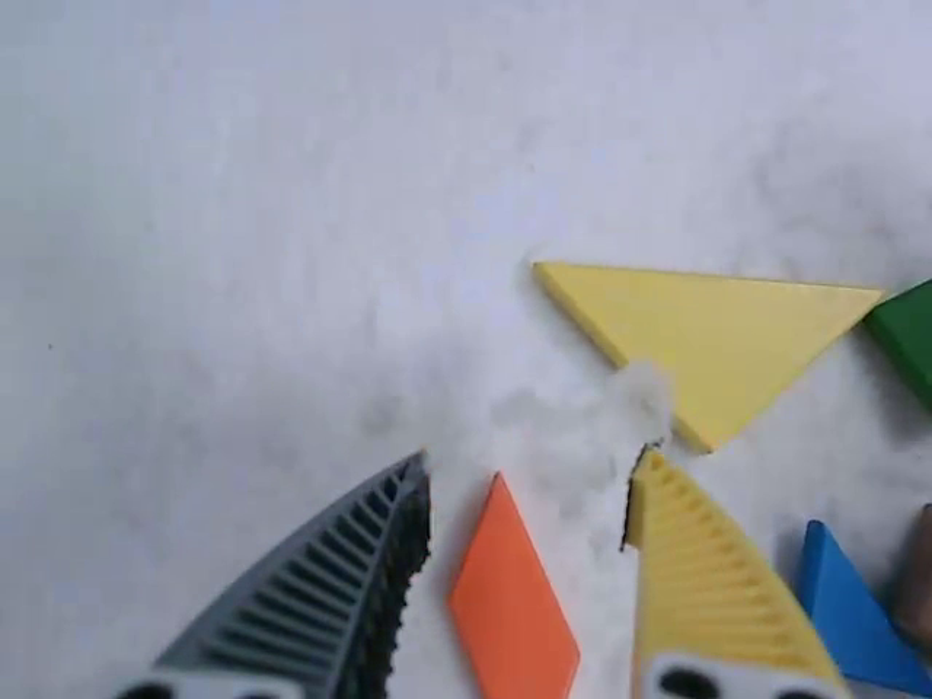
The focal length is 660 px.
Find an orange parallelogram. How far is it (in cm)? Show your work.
Location: (510, 613)
Endpoints: (453, 620), (548, 579)
Size in pixels = √((548 − 453)² + (620 − 579)²) = 103 px
Real size ≈ 2.3 cm
Distance = focal length × real size ÷ size in pixels = 660 × 2.3 ÷ 103 = 14.7 cm
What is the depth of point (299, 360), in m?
0.166
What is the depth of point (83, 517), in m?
0.160
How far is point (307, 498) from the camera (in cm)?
16.1
